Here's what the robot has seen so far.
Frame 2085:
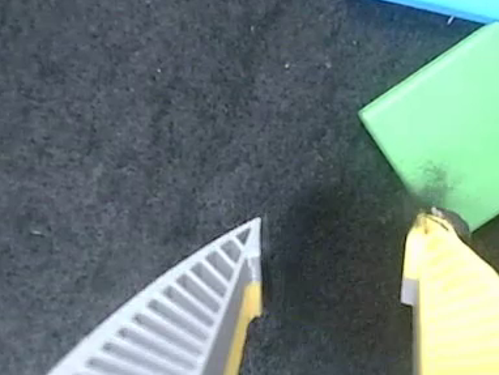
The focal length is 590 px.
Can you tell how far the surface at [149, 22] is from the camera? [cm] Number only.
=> 13.1
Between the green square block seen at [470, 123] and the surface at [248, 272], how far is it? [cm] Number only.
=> 5.6
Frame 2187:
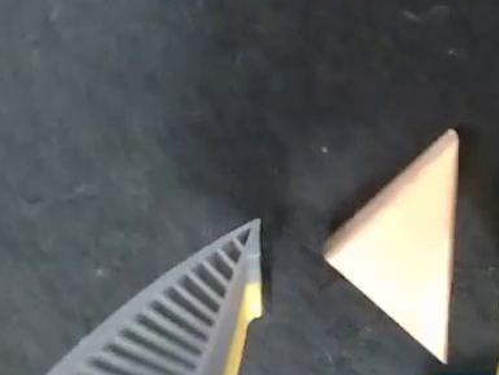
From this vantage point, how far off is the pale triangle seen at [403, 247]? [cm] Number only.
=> 12.0
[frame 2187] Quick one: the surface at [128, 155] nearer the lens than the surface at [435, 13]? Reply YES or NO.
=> NO.
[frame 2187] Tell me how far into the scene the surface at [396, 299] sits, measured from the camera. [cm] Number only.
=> 12.5
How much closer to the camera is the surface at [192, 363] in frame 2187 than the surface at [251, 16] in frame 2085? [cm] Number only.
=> 3.8
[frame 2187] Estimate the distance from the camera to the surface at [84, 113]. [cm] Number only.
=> 13.0
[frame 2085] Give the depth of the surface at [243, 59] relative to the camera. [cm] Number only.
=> 13.0
